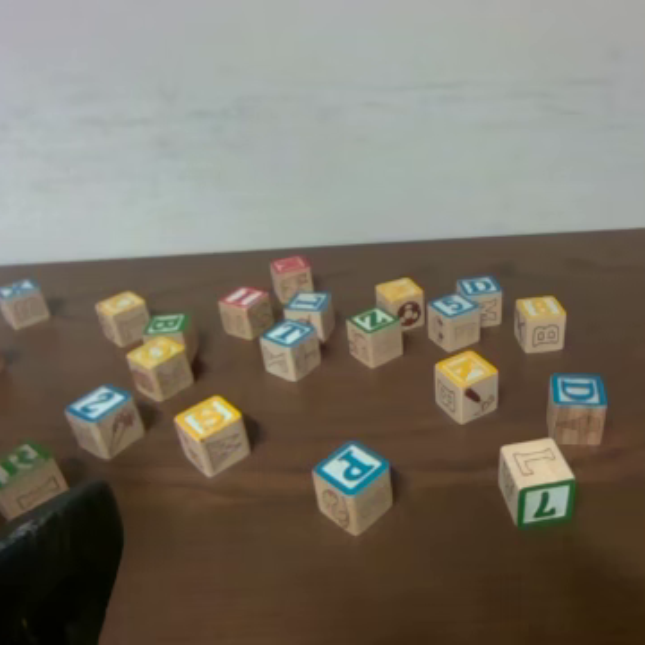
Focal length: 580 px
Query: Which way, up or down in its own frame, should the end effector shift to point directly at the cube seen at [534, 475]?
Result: In the gripper's own frame, the vertical direction toward the cube seen at [534, 475] is down.
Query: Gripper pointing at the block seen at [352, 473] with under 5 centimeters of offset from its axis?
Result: No
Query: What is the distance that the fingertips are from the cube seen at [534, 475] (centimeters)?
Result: The fingertips are 21.0 centimeters from the cube seen at [534, 475].
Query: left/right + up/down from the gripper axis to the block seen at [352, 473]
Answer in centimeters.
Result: The alignment correction needed for the block seen at [352, 473] in the end effector's frame is 3.0 centimeters to the left and 12.3 centimeters down.
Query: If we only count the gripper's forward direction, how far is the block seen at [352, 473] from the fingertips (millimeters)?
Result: Roughly 164 millimeters ahead of the tips.
